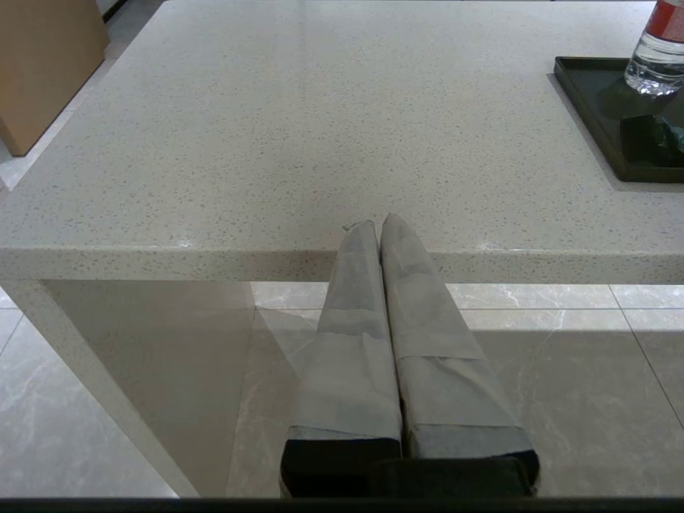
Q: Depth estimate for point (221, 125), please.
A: 0.506 m
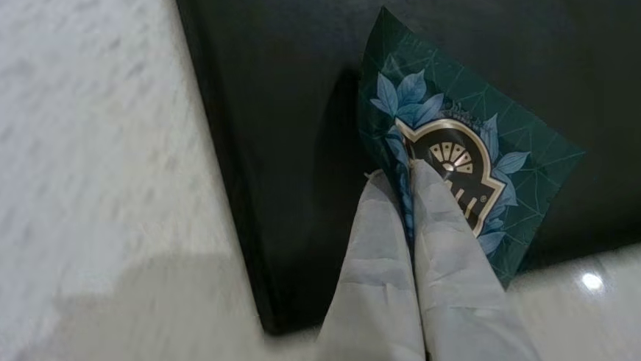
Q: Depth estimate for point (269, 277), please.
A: 0.179 m
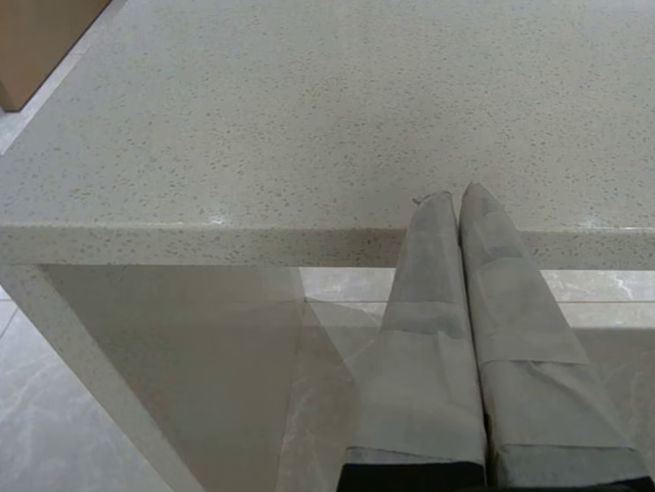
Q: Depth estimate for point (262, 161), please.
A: 0.429 m
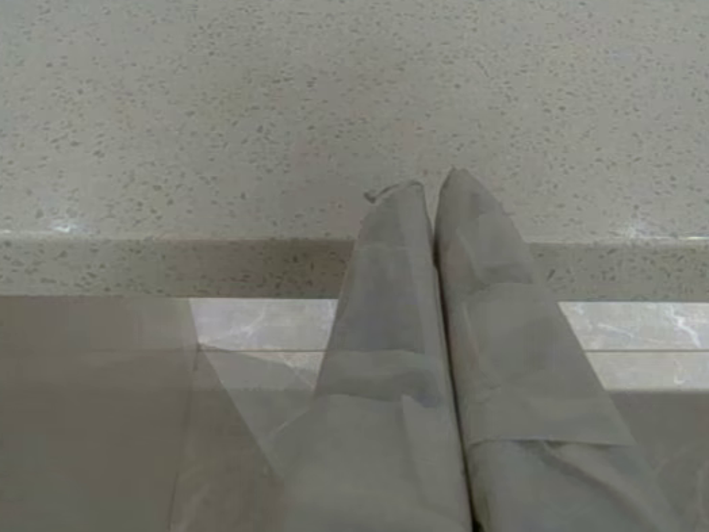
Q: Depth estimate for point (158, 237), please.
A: 0.375 m
